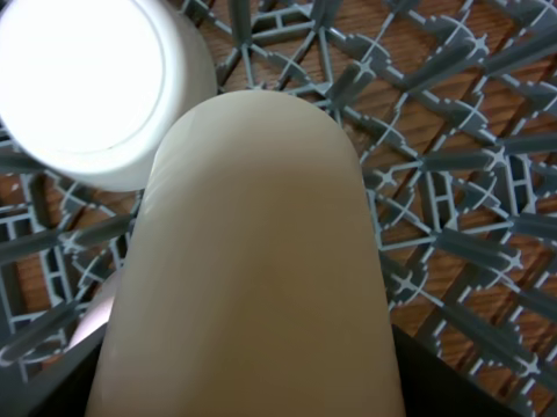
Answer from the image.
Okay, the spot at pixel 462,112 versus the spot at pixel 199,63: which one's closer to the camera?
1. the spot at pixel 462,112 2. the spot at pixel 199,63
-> 2. the spot at pixel 199,63
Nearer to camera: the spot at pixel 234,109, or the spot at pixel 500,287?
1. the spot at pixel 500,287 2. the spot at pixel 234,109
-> 2. the spot at pixel 234,109
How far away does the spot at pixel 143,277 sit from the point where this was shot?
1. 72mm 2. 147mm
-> 1. 72mm
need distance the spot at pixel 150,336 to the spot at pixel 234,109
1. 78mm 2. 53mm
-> 2. 53mm
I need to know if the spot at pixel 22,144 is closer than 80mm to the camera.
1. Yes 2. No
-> 2. No
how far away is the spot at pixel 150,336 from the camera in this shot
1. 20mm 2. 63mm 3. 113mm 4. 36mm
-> 2. 63mm
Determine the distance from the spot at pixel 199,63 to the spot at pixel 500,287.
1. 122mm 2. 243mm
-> 2. 243mm
